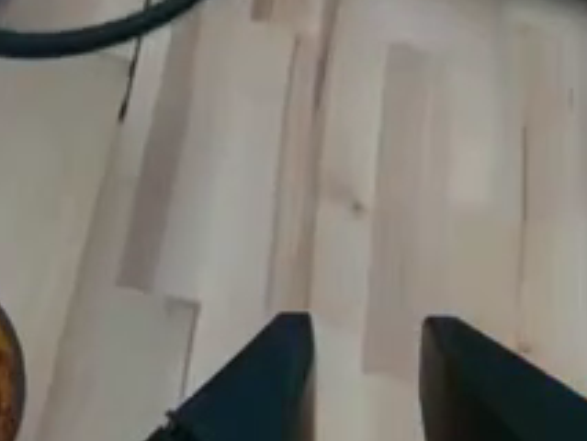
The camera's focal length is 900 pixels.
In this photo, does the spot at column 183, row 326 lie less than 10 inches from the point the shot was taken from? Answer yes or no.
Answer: No.
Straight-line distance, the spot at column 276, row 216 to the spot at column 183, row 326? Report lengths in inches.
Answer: Roughly 3.2 inches in a straight line.
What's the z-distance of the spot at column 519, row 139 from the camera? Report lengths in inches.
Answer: 21.9 inches.
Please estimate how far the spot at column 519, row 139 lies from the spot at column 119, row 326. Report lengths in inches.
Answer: Straight line: 10.8 inches.
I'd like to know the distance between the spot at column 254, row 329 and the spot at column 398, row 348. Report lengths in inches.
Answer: I get 3.1 inches.
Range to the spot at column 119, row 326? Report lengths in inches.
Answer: 17.3 inches or so.
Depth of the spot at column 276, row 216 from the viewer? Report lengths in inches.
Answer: It's 19.2 inches away.
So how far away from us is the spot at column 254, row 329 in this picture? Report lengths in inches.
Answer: Roughly 18.0 inches.
